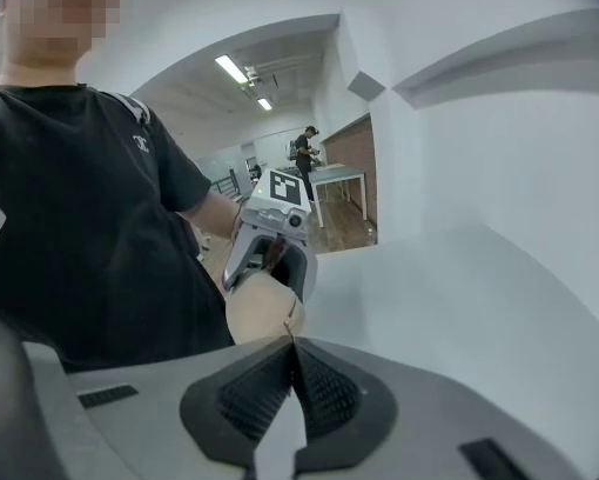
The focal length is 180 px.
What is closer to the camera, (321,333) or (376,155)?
(321,333)

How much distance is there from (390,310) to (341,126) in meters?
2.87

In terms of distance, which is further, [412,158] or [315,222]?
[315,222]

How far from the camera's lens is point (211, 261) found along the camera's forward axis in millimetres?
2718

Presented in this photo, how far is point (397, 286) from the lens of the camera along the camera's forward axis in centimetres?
46.5

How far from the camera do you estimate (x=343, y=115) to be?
220.3 cm

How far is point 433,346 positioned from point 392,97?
134.8 centimetres

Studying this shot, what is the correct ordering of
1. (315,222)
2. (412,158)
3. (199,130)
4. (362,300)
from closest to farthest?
1. (362,300)
2. (412,158)
3. (315,222)
4. (199,130)

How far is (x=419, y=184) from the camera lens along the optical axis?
44.45 inches

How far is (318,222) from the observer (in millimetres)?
2999

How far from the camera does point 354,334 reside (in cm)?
36.8

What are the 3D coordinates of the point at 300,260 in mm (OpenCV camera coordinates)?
(1, 28, 242)

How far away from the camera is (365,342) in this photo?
344 mm

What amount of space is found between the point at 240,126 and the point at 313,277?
5.74m

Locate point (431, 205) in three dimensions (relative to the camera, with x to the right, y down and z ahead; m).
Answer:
(0.892, -0.243, 1.047)

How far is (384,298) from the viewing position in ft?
1.45

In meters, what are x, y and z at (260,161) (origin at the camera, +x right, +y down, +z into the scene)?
(-1.126, -2.280, 4.891)

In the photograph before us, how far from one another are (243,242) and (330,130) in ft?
12.64

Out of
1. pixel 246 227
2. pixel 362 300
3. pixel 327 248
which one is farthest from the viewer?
pixel 327 248

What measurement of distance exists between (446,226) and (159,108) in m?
5.16

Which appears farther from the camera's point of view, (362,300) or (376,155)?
(376,155)

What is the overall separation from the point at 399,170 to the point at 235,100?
16.721 ft

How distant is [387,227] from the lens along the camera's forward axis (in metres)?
1.52
